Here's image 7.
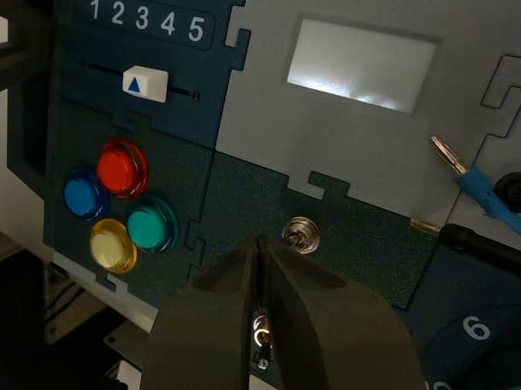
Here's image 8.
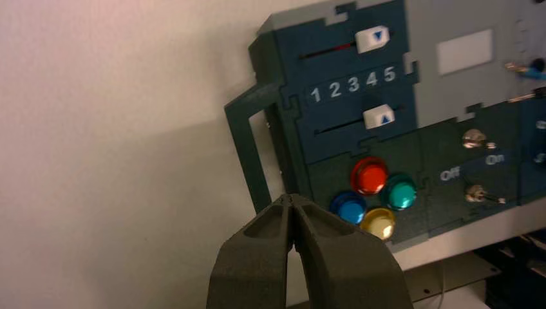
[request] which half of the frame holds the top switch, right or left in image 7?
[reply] left
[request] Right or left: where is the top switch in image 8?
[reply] right
